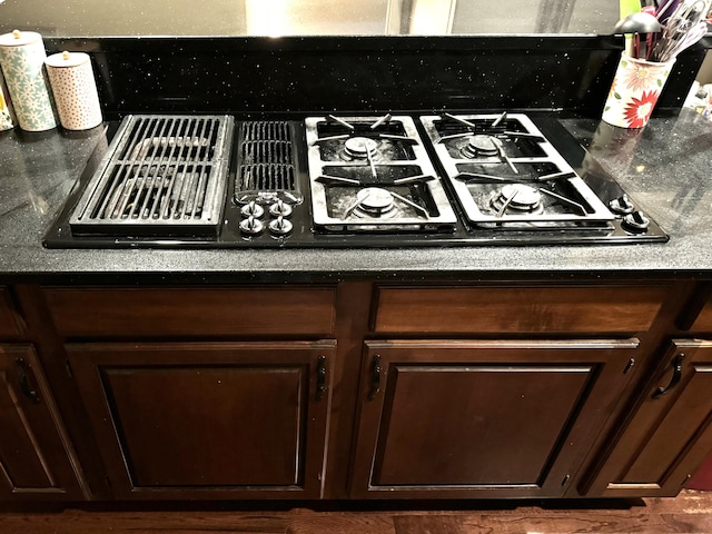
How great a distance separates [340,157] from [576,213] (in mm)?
479

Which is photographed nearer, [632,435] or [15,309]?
[15,309]

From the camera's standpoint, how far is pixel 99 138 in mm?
1293

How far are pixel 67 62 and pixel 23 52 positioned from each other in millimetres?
78

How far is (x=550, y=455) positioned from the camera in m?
1.38

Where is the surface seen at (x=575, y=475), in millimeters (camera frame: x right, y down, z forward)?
(522, 496, 1433)

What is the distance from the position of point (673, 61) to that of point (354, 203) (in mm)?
800

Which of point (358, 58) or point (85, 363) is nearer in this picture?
point (85, 363)

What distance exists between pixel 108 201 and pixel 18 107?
400 millimetres

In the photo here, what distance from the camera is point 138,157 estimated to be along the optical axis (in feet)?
3.87

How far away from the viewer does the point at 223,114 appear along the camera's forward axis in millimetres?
1410

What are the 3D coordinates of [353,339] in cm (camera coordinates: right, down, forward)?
(-1, 14, 112)

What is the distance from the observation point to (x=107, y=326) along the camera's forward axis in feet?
3.45

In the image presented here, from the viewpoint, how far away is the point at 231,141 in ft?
4.18

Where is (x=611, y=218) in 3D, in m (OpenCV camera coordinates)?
(0.45, -0.08, 1.05)

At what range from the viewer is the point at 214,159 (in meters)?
1.18

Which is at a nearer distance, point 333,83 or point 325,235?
point 325,235

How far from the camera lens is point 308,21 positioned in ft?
4.69

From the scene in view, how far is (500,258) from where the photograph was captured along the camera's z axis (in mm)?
1005

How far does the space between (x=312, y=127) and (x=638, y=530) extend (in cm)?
134

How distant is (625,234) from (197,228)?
74 centimetres
